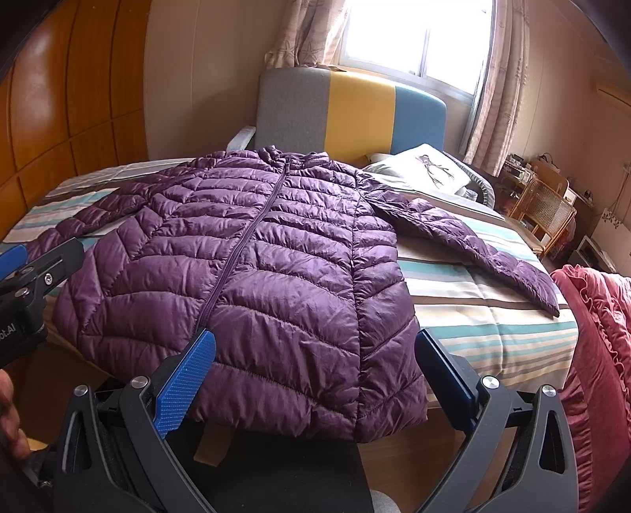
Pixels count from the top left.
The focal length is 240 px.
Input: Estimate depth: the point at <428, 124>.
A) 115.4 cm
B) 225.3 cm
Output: A
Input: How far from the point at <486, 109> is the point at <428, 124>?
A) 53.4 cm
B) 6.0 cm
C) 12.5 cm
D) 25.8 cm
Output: A
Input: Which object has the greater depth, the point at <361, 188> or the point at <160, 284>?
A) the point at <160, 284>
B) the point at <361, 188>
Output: B
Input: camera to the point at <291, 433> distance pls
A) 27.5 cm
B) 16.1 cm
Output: B
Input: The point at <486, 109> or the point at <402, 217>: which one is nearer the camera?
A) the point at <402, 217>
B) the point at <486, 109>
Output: A
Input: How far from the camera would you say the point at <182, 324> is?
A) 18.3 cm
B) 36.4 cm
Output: A
